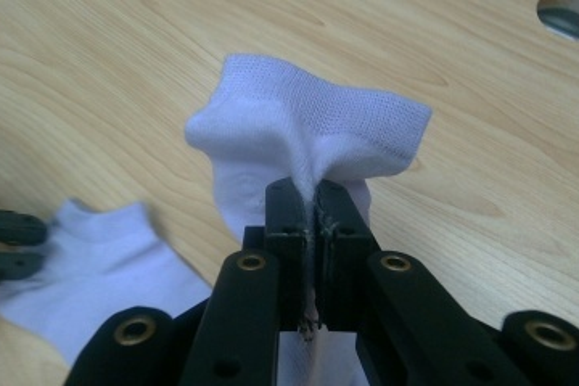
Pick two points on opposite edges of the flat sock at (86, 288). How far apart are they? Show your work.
Real size ≈ 8.9 cm
Endpoints: (32, 331), (157, 233)
Size in pixels = √((157 − 32)² + (331 − 233)²) = 159 px
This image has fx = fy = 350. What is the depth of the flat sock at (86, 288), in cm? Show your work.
Depth = focal length × real size / size in pixels = 350 × 8.9 / 159 = 19.6 cm
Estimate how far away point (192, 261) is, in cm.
20.4
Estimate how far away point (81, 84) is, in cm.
26.1
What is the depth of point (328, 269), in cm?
7.7
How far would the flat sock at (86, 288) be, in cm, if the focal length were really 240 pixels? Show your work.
Depth = focal length × real size / size in pixels = 240 × 8.9 / 159 = 13.4 cm
